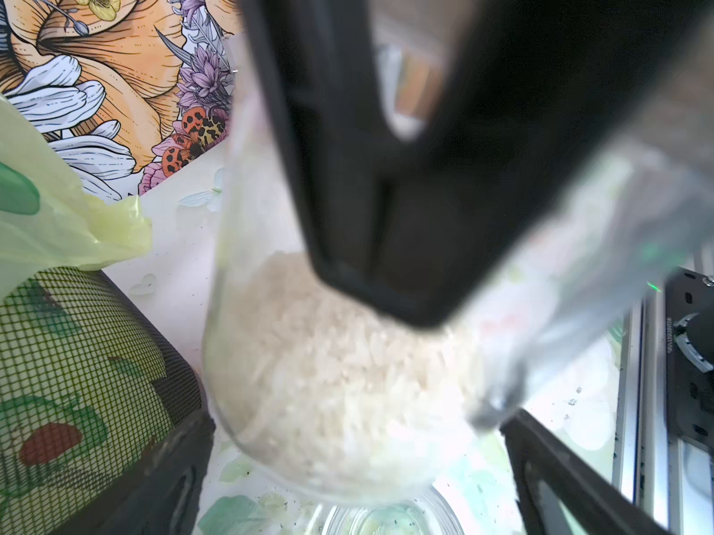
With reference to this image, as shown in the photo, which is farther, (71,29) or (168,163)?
(168,163)

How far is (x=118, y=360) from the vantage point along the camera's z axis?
0.672 feet

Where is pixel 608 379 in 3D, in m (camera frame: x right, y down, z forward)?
(0.247, 0.102, 0.293)

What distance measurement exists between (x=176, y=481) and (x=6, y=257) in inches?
4.11

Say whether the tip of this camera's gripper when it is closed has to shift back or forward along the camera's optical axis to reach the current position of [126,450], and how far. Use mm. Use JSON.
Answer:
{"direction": "forward", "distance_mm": 111}

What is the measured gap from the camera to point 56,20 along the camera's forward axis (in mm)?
370

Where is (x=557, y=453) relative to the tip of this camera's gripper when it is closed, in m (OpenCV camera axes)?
(0.046, -0.006, -0.024)

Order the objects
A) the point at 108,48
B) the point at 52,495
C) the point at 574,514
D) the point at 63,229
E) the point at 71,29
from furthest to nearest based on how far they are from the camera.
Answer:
the point at 108,48 → the point at 71,29 → the point at 52,495 → the point at 63,229 → the point at 574,514

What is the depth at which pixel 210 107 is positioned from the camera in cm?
57.3

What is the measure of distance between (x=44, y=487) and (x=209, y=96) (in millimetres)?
583

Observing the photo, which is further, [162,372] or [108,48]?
[108,48]

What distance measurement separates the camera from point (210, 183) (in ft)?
1.690

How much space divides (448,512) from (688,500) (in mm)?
187

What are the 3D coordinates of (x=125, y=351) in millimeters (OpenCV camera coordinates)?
(-159, 54, 212)

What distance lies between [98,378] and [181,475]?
0.492 feet

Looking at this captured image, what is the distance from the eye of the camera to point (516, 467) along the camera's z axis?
0.298ft

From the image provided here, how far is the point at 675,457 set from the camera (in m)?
0.252

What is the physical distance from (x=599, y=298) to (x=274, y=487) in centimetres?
28.4

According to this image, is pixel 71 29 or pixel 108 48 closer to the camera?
pixel 71 29

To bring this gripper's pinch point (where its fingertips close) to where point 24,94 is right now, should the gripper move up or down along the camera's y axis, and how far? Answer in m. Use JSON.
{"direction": "up", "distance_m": 0.248}

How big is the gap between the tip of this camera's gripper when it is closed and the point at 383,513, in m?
0.203

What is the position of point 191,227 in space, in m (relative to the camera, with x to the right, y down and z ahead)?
(-0.248, -0.058, 0.455)

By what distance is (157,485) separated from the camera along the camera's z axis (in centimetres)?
7.5

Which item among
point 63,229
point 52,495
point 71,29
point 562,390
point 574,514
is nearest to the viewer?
point 574,514

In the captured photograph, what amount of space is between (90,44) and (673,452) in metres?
0.776

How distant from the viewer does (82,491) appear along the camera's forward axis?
186 millimetres

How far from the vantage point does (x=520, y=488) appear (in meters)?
0.088
